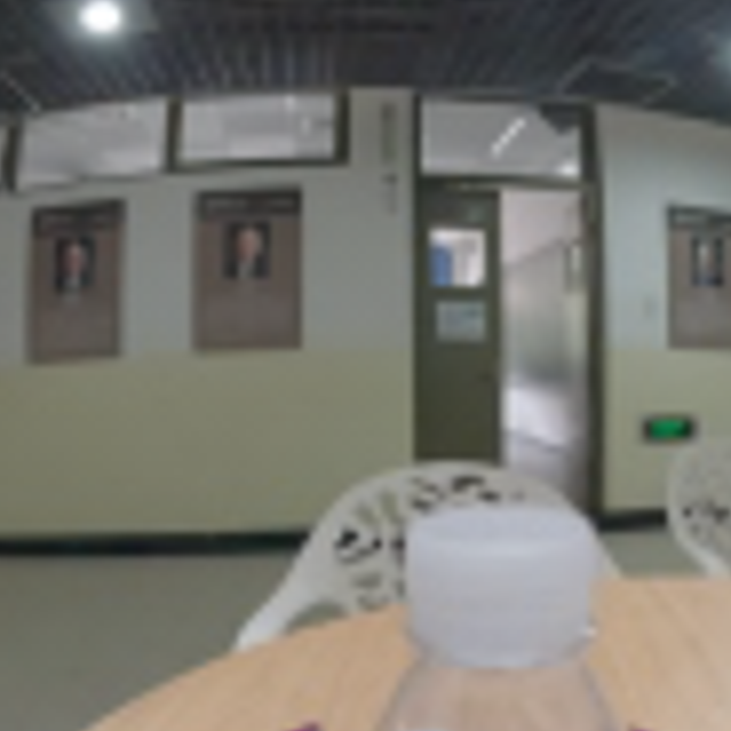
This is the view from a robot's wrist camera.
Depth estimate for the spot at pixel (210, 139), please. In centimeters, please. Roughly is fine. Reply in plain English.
The distance from the camera to the spot at pixel (210, 139) is 384 cm.
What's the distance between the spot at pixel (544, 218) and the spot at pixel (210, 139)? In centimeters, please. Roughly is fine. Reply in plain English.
The estimated distance from the spot at pixel (210, 139) to the spot at pixel (544, 218) is 208 cm.
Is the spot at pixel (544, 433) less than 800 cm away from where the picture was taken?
yes
